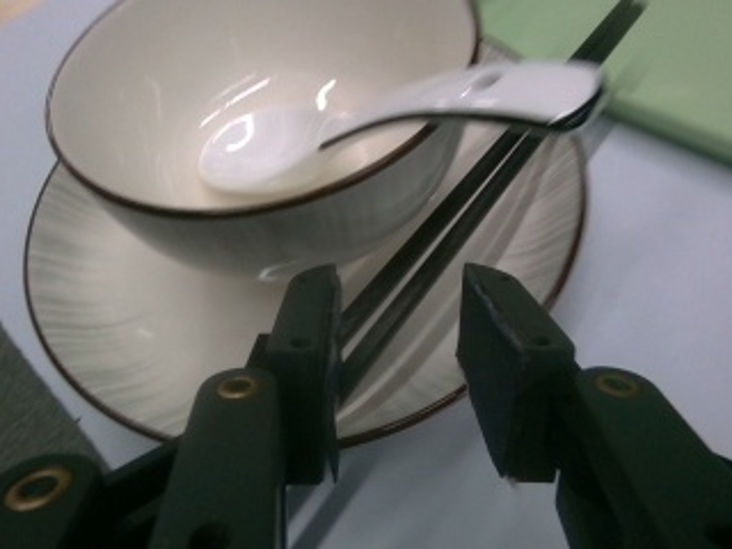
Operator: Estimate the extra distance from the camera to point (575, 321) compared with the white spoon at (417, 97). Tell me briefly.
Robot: Point (575, 321) is 2.0 in farther back.
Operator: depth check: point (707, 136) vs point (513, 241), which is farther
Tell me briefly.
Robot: It's point (707, 136).
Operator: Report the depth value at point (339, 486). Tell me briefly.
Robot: The depth is 5.5 in.
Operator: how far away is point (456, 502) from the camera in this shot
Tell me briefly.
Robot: Estimated at 5.3 in.
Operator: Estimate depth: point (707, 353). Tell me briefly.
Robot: Maybe 5.9 in.
